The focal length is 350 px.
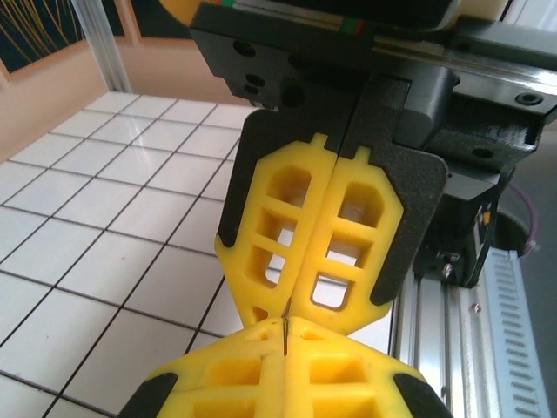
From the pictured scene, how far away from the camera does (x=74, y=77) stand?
0.773m

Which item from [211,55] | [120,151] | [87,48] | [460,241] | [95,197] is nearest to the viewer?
[211,55]

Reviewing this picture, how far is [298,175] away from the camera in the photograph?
94mm

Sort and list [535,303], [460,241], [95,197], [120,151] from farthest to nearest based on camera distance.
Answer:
[120,151], [95,197], [460,241], [535,303]

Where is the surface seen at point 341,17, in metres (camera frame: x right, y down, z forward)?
(0.017, -0.050, 0.088)

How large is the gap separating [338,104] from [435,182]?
1.21 inches

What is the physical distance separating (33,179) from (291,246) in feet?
2.144

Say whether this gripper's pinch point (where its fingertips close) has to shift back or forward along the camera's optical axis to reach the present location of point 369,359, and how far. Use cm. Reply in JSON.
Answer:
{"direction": "back", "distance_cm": 2.5}

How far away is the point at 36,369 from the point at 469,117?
43.6 cm

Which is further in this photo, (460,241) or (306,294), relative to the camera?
(460,241)

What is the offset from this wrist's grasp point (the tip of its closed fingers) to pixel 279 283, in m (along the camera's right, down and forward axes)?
(-0.001, -0.014, 0.000)

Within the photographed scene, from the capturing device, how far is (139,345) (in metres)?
0.364

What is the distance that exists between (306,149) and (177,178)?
51.3 cm

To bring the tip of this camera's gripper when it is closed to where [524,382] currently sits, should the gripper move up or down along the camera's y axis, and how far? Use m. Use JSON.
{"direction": "down", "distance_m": 0.127}

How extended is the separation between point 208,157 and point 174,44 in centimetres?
34.1

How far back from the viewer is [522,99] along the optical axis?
89 mm

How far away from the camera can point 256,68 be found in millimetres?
102

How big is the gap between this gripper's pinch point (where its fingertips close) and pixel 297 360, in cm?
2.5

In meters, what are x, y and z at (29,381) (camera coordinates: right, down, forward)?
(-0.248, 0.171, 0.342)

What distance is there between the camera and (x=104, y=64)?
0.834 metres

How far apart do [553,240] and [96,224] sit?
2.046 ft

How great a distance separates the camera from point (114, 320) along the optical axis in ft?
1.270

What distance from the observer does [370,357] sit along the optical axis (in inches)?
2.74

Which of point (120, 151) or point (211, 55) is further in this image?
point (120, 151)

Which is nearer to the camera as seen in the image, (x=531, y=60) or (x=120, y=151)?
(x=531, y=60)

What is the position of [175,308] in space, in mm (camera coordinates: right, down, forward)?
(-116, 112, 394)

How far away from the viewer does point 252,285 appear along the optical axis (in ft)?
0.315
